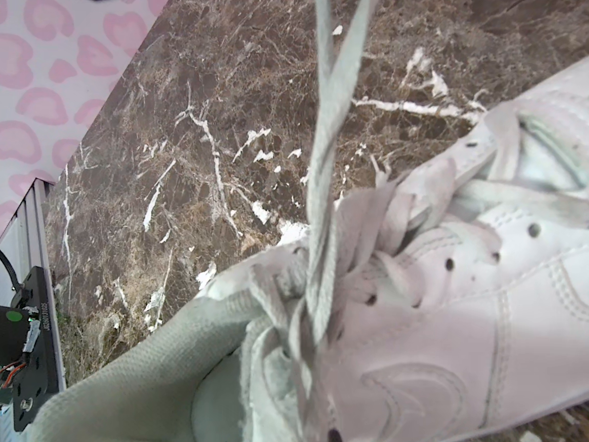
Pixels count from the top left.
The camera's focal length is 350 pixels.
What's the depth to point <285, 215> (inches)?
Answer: Around 10.0 in.
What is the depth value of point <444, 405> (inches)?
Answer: Approximately 4.0 in.
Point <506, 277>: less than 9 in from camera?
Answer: yes
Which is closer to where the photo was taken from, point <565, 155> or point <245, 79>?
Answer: Point <565, 155> is closer.
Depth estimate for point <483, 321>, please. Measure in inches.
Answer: That's 3.9 in.
